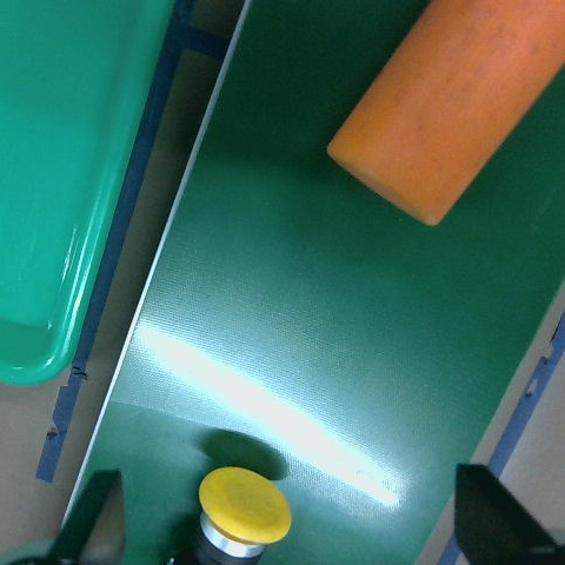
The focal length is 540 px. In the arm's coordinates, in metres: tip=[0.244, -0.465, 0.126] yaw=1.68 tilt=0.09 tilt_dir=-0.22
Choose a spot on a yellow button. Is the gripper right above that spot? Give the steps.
Yellow button: pixel (240, 500)
Spot straight below the gripper: (279, 399)
Gap right in the image ≈ -0.016 m
Gap up in the image ≈ -0.038 m
Image right, in the arm's axes = (cos(yaw), sin(yaw)) = (cos(1.68), sin(1.68)) = (-0.109, 0.994)
Image up, in the arm's axes = (-sin(yaw), cos(yaw)) = (-0.994, -0.109)
Move = gap right × image right + gap up × image up = -0.016 × (-0.109, 0.994) + (-0.038) × (-0.994, -0.109) = (0.040, -0.012) m
Goal = tip + move = (0.244, -0.465) + (0.040, -0.012) = (0.284, -0.477) m
Distance to move = √(0.040² + (-0.012)²) = 0.042 m
Lined up (within 0.02 m)? 0.042 ≥ 0.02, so no
